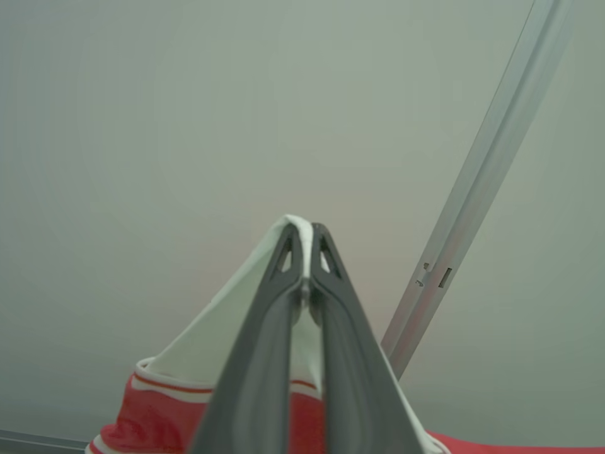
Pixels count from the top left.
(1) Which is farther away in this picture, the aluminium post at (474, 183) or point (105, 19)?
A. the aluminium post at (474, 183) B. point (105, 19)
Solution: A. the aluminium post at (474, 183)
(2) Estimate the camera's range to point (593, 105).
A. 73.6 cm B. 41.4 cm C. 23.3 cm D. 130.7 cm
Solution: B. 41.4 cm
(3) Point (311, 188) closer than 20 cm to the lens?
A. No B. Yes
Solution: A. No
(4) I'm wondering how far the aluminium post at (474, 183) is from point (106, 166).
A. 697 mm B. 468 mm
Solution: B. 468 mm
